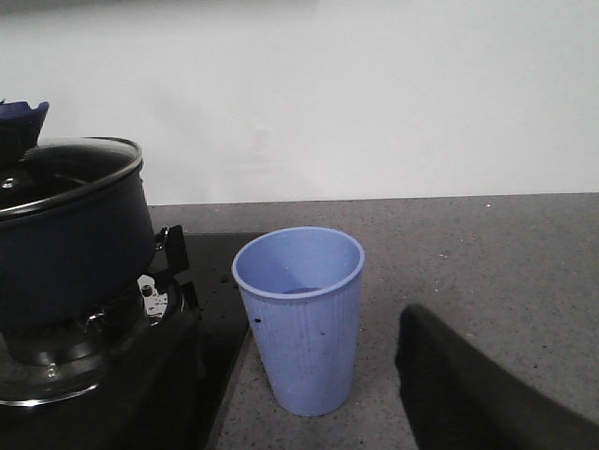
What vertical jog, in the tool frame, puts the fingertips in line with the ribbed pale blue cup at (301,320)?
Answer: 3.0 inches down
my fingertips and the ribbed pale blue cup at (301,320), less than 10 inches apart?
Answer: yes
